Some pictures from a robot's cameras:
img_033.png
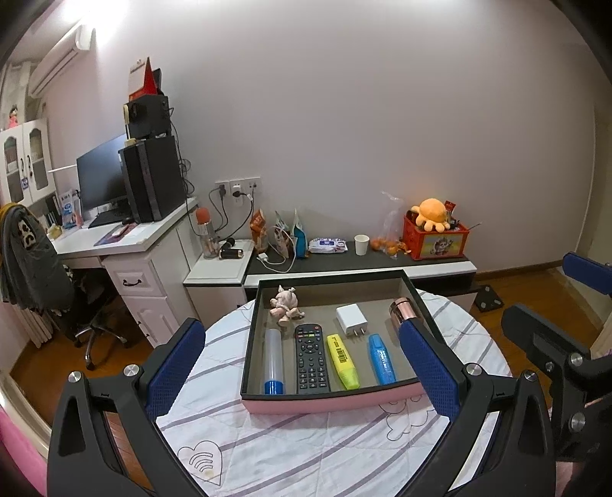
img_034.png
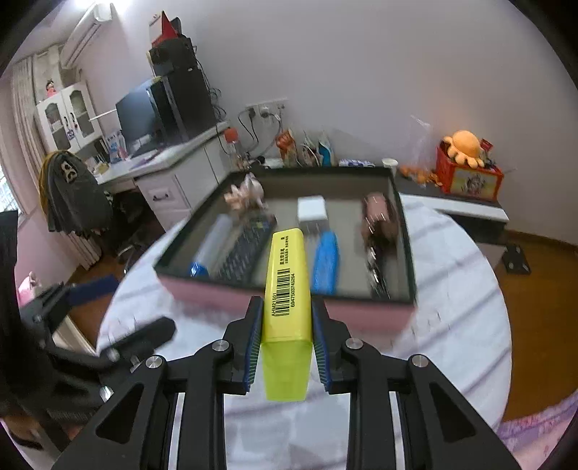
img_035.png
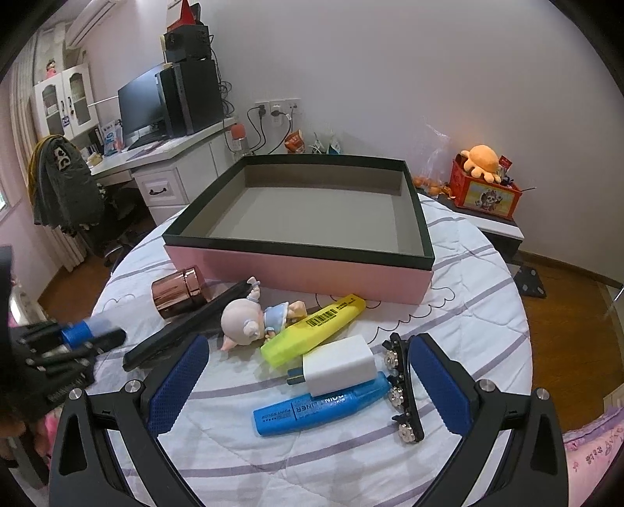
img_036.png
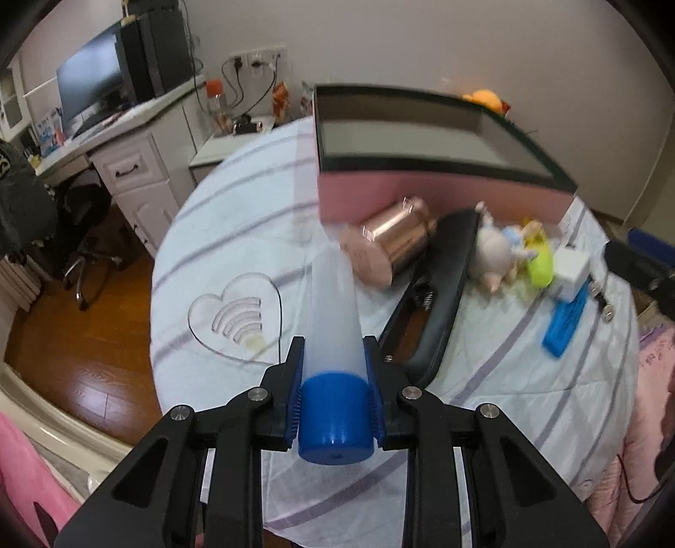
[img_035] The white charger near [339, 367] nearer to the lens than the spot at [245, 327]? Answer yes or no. yes
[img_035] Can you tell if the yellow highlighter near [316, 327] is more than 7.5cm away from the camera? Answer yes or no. yes
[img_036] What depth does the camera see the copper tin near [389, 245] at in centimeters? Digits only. 14.5
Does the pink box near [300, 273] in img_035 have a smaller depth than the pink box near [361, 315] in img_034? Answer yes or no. no
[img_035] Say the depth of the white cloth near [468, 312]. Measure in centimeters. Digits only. 20.0
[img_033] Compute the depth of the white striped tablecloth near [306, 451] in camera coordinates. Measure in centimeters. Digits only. 20.8
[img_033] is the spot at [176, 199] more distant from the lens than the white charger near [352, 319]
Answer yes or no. yes
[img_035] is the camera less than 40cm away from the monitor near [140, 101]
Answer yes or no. no
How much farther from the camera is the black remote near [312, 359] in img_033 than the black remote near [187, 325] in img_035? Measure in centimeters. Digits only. 13.0
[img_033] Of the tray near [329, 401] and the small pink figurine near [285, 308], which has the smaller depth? tray
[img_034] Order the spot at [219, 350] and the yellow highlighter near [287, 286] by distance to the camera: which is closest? spot at [219, 350]
